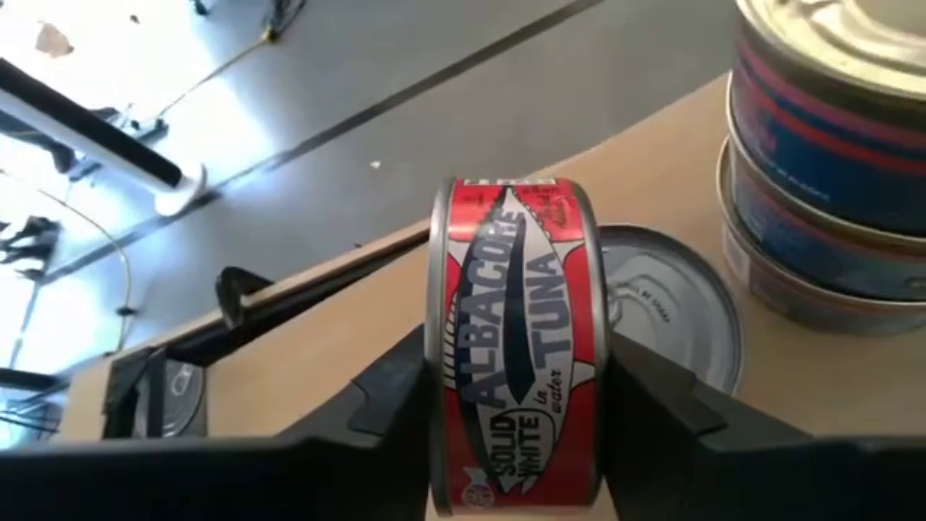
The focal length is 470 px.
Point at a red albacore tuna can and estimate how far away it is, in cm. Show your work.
Pixel: (515, 326)
Edges: (426, 347), (605, 347)
Size in the image = 605 - 426 = 179 px
Real size ~ 3.2 cm
Distance = focal length * real size / size in the image = 470 * 3.2 / 179 = 8.4 cm
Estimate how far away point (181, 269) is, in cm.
211.0
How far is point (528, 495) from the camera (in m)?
0.09
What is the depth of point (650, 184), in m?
0.22
